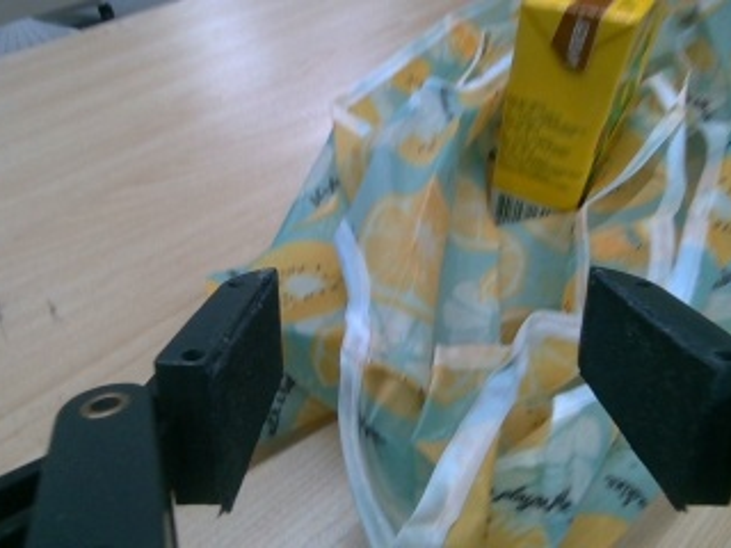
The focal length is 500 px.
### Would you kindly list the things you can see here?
A yellow carton, a fruit-patterned bag, a wooden table and black gripper fingers.

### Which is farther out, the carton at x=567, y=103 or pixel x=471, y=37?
Pixel x=471, y=37

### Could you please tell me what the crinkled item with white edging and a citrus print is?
It looks like a reusable shopping bag.

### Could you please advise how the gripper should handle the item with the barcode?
Grip its sides gently, without squeezing hard.

